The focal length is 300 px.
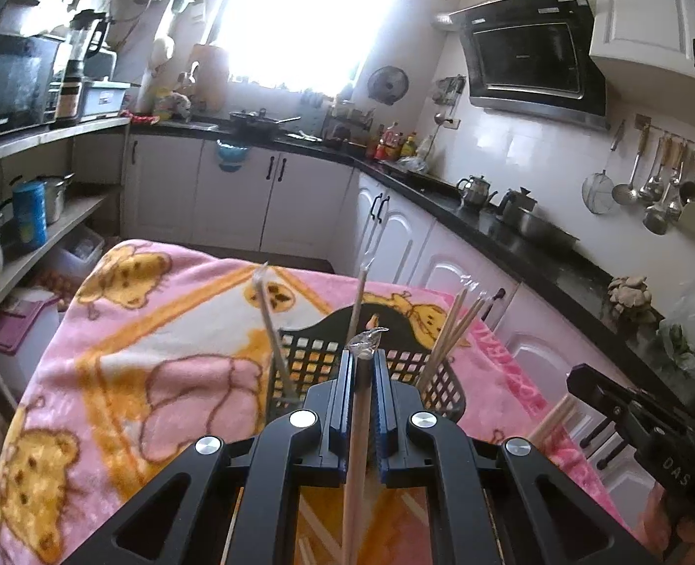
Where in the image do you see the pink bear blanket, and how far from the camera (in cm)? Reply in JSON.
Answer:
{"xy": [140, 343], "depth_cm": 32.5}

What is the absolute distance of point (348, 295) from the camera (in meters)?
0.593

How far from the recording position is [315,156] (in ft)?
4.901

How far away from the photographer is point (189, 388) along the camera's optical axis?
0.299 meters

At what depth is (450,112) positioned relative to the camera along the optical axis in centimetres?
168.0

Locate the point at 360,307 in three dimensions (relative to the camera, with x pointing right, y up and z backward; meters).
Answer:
(0.011, -0.022, -0.263)

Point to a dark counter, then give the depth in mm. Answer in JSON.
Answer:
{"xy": [535, 240], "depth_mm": 885}

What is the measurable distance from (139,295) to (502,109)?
1.670 metres

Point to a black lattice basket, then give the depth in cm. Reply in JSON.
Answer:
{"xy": [321, 354], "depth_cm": 28.3}

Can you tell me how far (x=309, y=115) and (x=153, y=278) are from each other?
1785 millimetres

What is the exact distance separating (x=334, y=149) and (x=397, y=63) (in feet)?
2.831

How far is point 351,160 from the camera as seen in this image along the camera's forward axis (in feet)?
5.090

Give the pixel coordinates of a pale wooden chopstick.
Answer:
(356, 491)

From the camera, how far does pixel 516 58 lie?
945mm

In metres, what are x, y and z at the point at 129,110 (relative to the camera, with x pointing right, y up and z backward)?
(-1.225, 0.961, -1.163)

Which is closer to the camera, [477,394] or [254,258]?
[477,394]

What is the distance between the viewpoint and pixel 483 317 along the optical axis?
0.690 meters

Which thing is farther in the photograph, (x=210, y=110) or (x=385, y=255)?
(x=210, y=110)

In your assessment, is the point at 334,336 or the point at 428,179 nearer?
the point at 334,336

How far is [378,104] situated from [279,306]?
1937mm

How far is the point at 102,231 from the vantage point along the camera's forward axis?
121.0 centimetres
